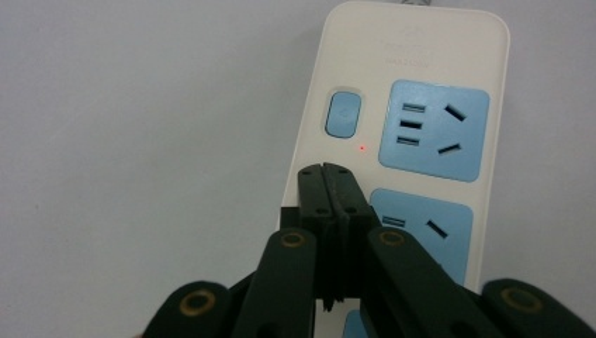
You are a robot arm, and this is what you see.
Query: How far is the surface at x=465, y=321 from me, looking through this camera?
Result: 4.8 cm
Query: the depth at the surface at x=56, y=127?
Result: 17.4 cm
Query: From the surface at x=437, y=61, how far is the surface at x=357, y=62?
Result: 3.0 cm
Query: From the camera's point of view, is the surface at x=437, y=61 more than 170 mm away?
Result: no
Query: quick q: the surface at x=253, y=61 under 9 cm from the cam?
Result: no
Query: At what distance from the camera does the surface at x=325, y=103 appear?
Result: 11.9 cm
